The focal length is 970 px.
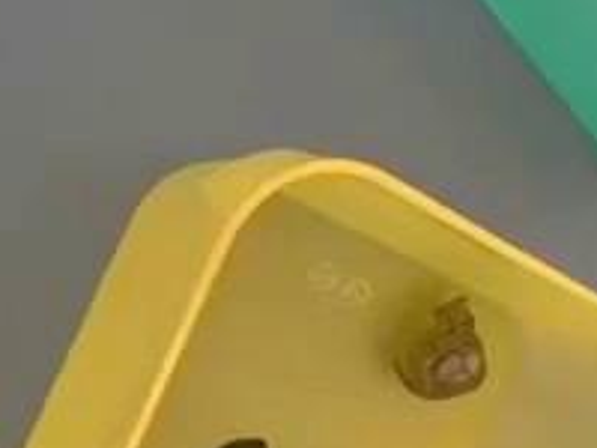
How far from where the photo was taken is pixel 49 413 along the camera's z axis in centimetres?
19.6

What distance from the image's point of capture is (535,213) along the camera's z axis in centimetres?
24.2

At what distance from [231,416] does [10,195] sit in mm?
67

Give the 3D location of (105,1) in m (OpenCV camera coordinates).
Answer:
(-0.036, -0.041, 0.193)

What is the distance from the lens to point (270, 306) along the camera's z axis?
0.22m

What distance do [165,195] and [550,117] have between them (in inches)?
3.98

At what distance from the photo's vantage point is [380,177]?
148 mm

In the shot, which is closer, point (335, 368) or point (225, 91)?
point (225, 91)

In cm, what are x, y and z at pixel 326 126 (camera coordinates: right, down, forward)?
(0.7, -2.1, 21.5)

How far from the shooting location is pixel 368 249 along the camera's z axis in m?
0.22

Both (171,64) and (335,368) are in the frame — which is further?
(335,368)

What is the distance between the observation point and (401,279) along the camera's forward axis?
0.749 ft

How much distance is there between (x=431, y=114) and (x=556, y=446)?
8.5cm

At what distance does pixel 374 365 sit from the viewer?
0.753ft

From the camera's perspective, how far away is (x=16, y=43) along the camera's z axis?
188 millimetres

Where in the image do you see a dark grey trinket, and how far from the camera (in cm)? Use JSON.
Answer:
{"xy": [443, 353], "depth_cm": 22.0}

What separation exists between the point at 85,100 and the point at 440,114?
3.14 inches
